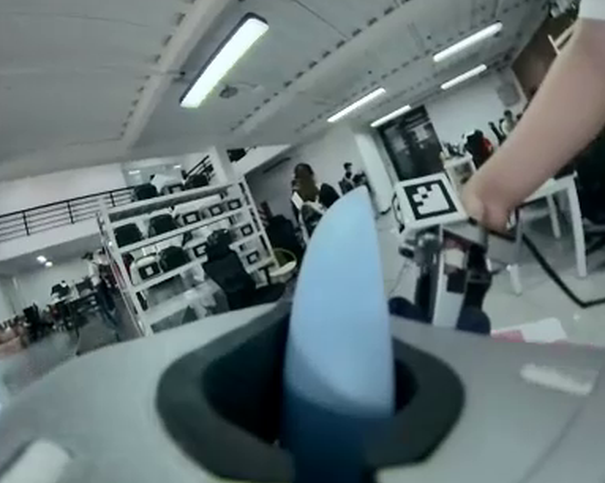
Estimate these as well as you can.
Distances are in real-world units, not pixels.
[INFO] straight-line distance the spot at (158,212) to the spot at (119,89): 1.46 meters
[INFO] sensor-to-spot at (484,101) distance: 3.97 meters
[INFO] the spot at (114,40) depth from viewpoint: 1.12 meters
